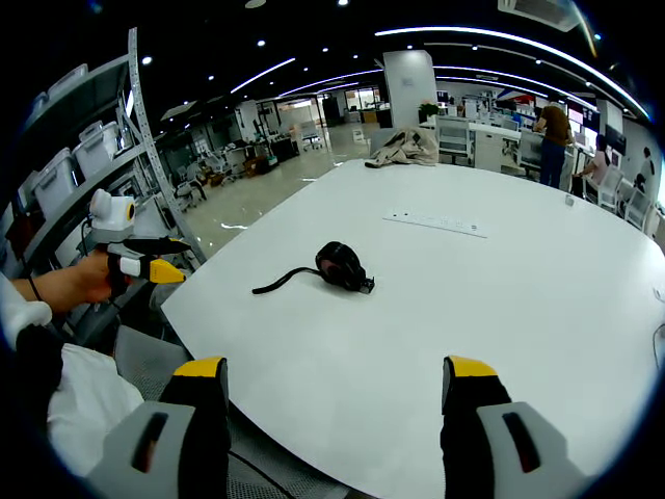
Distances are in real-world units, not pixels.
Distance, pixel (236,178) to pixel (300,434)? around 543.0 centimetres
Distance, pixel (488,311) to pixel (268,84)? around 711.7 centimetres
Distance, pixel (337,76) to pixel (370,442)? around 685.7 centimetres
